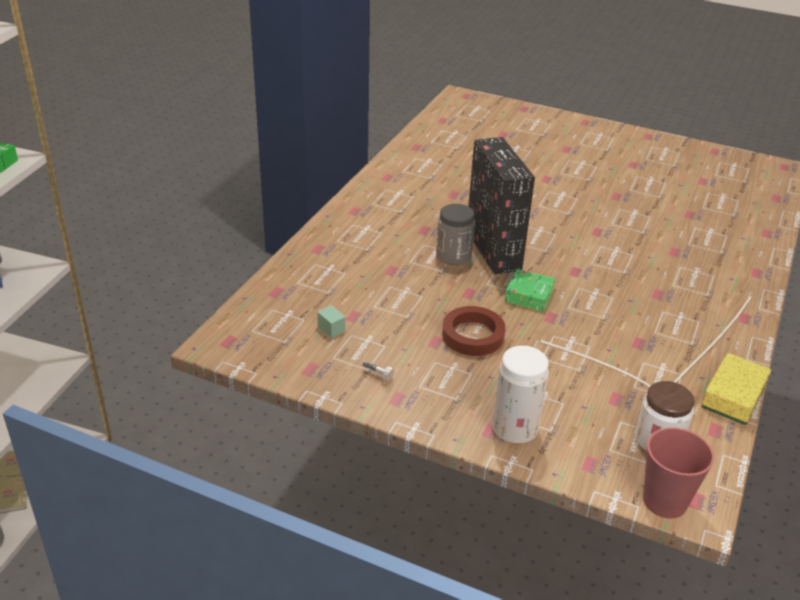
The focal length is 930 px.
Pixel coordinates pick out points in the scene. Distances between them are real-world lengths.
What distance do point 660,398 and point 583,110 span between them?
300.5 cm

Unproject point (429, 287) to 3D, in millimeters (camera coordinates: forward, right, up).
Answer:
(1752, 56, 24)

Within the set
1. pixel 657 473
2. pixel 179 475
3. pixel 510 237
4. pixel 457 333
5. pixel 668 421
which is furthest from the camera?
pixel 510 237

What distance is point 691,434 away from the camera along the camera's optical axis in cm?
131.9

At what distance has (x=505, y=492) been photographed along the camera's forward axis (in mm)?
2383

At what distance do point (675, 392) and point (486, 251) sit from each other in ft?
1.755

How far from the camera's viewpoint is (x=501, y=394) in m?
1.392

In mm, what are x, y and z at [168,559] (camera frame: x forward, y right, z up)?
(1270, -316, -354)

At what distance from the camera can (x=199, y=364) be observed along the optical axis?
1.558 metres

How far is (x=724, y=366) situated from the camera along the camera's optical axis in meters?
1.538

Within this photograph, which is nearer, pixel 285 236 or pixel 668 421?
pixel 668 421

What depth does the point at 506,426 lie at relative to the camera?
1415 mm

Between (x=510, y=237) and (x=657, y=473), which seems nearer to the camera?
(x=657, y=473)

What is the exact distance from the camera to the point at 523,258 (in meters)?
1.788

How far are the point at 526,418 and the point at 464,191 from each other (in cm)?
76.6

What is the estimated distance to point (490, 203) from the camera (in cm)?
175.2

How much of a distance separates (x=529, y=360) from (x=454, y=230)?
45.3 cm
